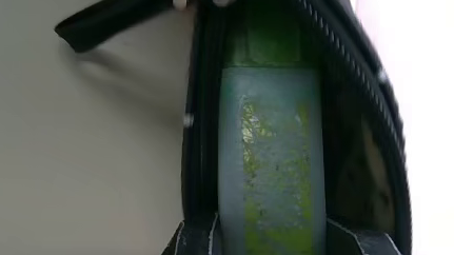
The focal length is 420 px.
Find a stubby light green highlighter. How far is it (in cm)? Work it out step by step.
Pixel: (270, 146)
Opposite edges: (219, 200), (324, 196)
Size in pixels = sqrt((324 - 219)**2 + (200 - 196)**2) = 105 px
Actual size ~ 2.3 cm
Depth = focal length * actual size / size in pixels = 420 * 2.3 / 105 = 9.2 cm
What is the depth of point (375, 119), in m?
0.089
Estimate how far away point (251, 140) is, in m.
0.091
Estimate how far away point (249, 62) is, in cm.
9.3
